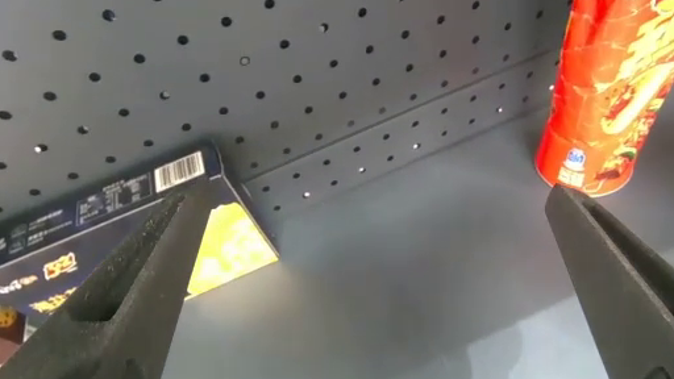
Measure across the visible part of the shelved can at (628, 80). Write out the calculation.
Real size ≈ 6.4 cm
Endpoints: (561, 64), (670, 90)
Size in the image = sqrt((670 - 561)^2 + (90 - 64)^2) = 112 px
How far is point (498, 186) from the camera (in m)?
0.34
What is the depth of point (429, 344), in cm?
27.6
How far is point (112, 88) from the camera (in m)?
0.23
